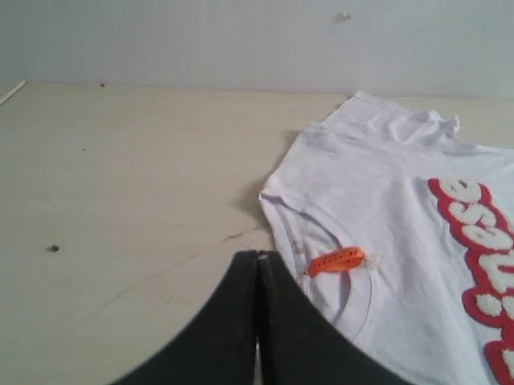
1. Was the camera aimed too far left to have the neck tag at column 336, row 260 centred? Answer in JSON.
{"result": "yes"}
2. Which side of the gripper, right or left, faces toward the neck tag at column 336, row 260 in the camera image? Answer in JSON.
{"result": "right"}
